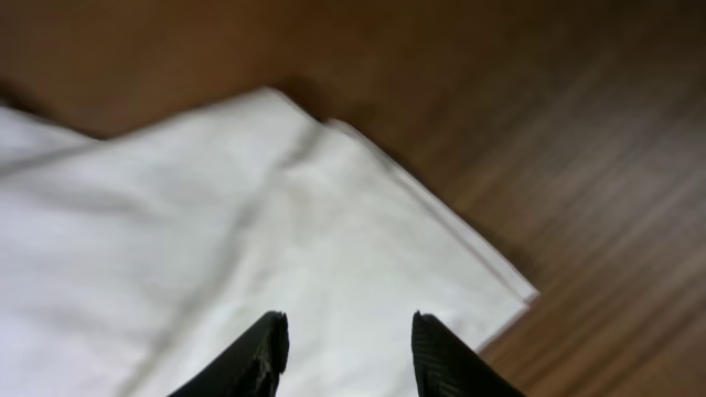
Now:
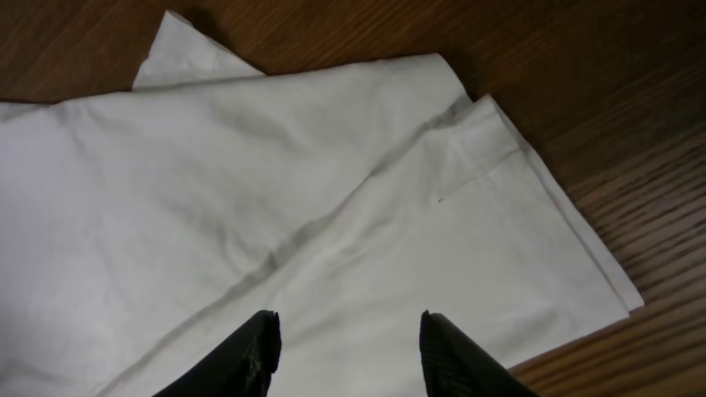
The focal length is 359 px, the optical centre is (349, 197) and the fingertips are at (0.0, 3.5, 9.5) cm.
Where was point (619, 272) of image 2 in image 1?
[507, 267]
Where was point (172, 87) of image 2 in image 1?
out of view
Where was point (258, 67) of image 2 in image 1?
[87, 133]
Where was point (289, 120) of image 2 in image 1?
[135, 188]
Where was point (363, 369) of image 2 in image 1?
out of view
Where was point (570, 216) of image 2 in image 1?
[451, 222]
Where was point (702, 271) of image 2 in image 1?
[576, 247]
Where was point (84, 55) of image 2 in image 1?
out of view
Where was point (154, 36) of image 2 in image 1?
out of view
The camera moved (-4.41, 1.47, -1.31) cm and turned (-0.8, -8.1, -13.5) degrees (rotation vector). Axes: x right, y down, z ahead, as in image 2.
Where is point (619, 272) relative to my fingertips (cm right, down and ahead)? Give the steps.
Same point in image 1: (507, 267)
Lens distortion: small
With the camera's turn undone = (507, 267) rotated by (0.8, 8.1, 13.5) degrees = (548, 310)
Parallax in x = 548 − 619 = -71 px
Pixels from centre = 548 − 349 = 199 px
Depth = (focal length × move right − pixels from centre × move ahead) ÷ parallax = (359 × (-4.41) − 199 × (-1.31)) ÷ (-71) = (-1583.19 − (-260.69)) ÷ (-71) = -1322.5 ÷ (-71) = 18.6 cm
Right of the camera ≈ 14.2 cm
Down from the camera ≈ 4.0 cm
Offset = (right, down, depth) − fingertips = (14.2, 4.0, 18.6) − (0.0, 3.5, 9.5) = (14.2, 0.5, 9.1) cm
If I closed now, would that point be between the fingertips? no
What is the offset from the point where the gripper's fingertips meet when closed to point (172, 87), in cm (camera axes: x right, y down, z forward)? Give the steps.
Same point in image 1: out of view, so can't triangulate
Depth by eye ≈ 22.4 cm
Right of the camera ≈ -11.2 cm
Down from the camera ≈ -6.9 cm
Offset = (right, down, depth) − fingertips = (-11.2, -6.9, 22.4) − (0.0, 3.5, 9.5) = (-11.2, -10.4, 12.9) cm
If I closed now, would that point be between the fingertips? no
